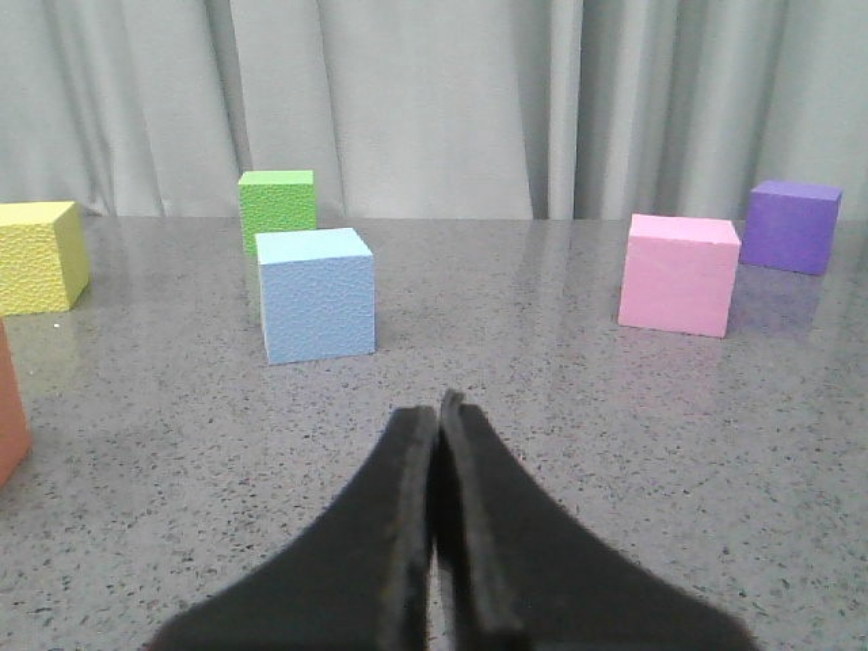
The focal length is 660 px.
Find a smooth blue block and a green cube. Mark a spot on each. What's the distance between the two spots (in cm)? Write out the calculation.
Smooth blue block: pixel (315, 271), depth ≈ 35.8 cm
Green cube: pixel (278, 200), depth ≈ 55.0 cm
Difference in the image plane ≈ 9.3 cm
Depth difference = 55.0 − 35.8 = 19.2 cm
Distance = √(difference in the image plane² + depth difference²) = √(9.3² + 19.2²) = 21.3 cm
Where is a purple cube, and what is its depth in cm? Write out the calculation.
Position in the image: (791, 216)
Opposite edges: (783, 268), (797, 184)
Size in the image = √((797 − 783)² + (268 − 184)²) = 85 px
Physical size ≈ 6.9 cm
Depth = focal length × physical size ÷ size in the image = 660 × 6.9 ÷ 85 = 53.6 cm
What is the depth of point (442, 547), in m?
0.097
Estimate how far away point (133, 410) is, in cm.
32.3
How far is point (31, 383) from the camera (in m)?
0.349
